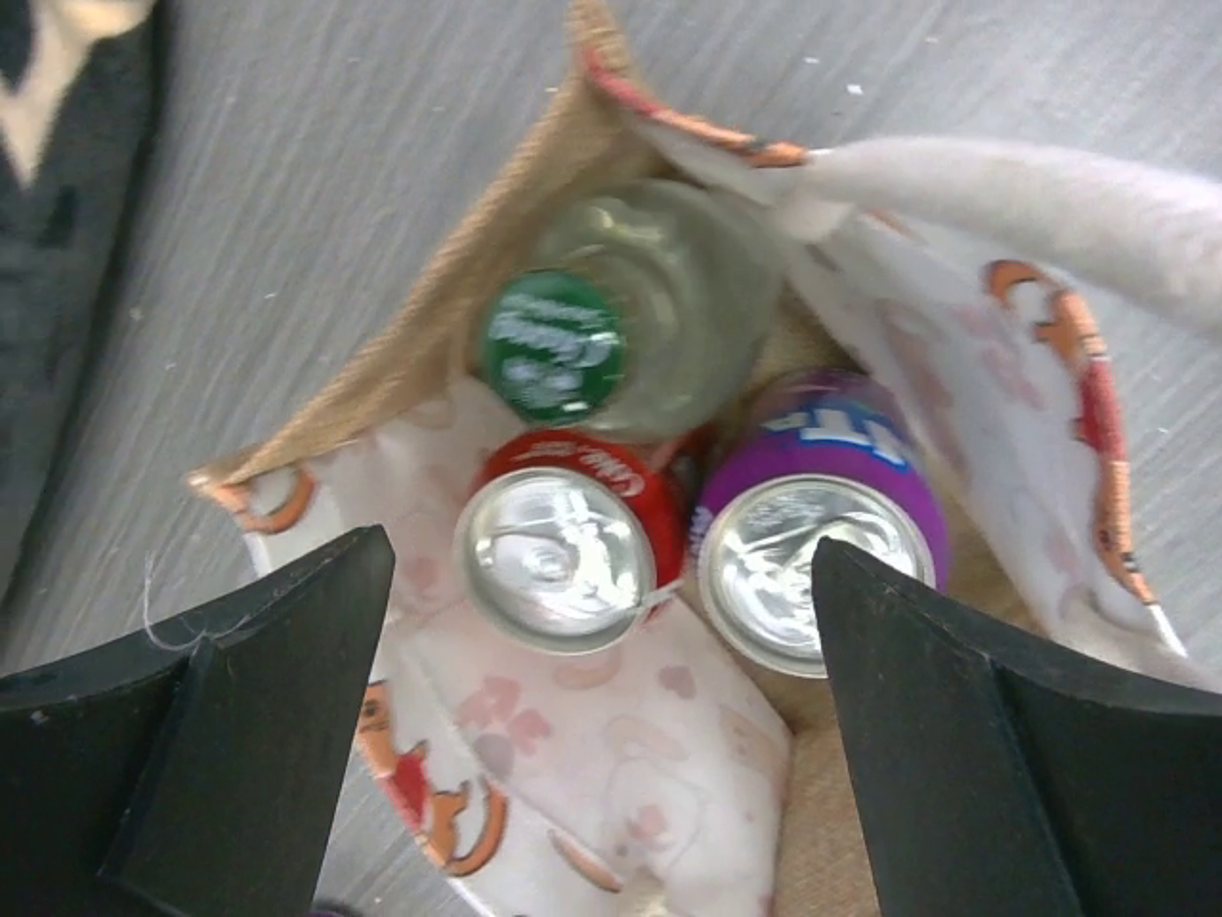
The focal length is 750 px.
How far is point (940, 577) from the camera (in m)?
0.182
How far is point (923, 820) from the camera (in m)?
0.098
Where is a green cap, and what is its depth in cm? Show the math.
Pixel: (554, 335)
Edge pixels: (500, 294), (605, 399)
Span in the image = √((605 − 500)² + (399 − 294)²) = 148 px
Actual span ≈ 2.5 cm
Depth = focal length × actual span ÷ span in the image = 750 × 2.5 ÷ 148 = 12.7 cm
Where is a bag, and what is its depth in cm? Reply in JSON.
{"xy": [652, 768], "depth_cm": 24.0}
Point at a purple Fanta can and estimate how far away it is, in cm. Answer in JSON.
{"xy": [821, 467], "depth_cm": 18.0}
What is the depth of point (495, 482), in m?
0.198
